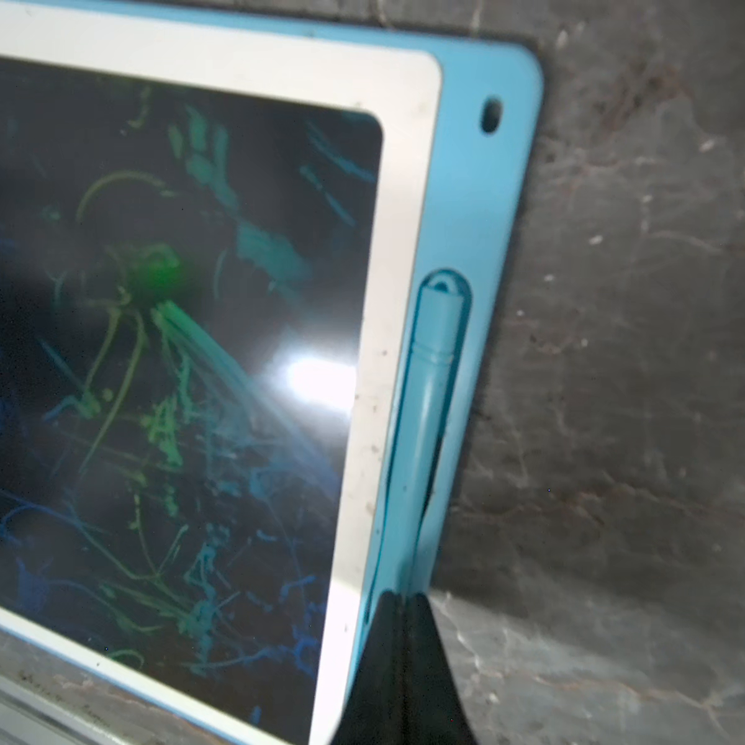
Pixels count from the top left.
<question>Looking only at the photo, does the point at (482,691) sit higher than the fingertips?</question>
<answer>No.</answer>
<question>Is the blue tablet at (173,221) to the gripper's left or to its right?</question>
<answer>Left, as far as I can tell.</answer>
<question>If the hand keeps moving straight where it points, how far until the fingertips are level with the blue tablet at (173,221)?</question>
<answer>I'd say 30 mm.</answer>
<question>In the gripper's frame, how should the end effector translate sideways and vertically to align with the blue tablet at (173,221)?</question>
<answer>You'd move 52 mm to the left and 75 mm up.</answer>
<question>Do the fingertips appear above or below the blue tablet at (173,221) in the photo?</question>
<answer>In the photo, the fingertips are below the blue tablet at (173,221).</answer>
